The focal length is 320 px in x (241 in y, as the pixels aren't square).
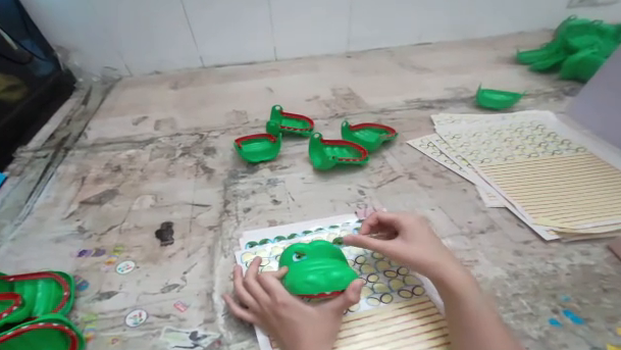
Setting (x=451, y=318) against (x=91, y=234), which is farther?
(x=91, y=234)

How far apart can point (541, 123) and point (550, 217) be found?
333 mm

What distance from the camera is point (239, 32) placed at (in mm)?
1055

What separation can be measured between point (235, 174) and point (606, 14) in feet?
4.771

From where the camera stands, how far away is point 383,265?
0.413m

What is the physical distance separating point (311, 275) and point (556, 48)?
1080 millimetres

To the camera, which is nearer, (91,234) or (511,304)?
(511,304)

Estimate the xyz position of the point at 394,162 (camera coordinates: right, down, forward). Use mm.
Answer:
(151, -28, 609)

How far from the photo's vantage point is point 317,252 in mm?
376

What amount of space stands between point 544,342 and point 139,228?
0.549 metres

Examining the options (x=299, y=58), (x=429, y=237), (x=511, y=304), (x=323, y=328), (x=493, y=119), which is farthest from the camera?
(x=299, y=58)

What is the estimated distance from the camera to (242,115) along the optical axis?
0.787m

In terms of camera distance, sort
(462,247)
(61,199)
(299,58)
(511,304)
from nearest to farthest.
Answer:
(511,304) → (462,247) → (61,199) → (299,58)

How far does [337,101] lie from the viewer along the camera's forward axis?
0.841 meters

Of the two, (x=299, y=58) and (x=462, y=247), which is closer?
(x=462, y=247)

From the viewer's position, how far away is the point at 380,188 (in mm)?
547

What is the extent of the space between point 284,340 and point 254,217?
9.40 inches

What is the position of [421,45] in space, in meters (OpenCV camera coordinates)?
(0.377, -0.586, 1.197)

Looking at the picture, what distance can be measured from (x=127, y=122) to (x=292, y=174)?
0.522m

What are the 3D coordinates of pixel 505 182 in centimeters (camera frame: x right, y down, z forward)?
(31.0, 1.9, 55.0)

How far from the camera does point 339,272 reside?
1.069ft

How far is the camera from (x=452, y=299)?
0.300 m

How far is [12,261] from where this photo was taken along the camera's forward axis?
0.427 metres
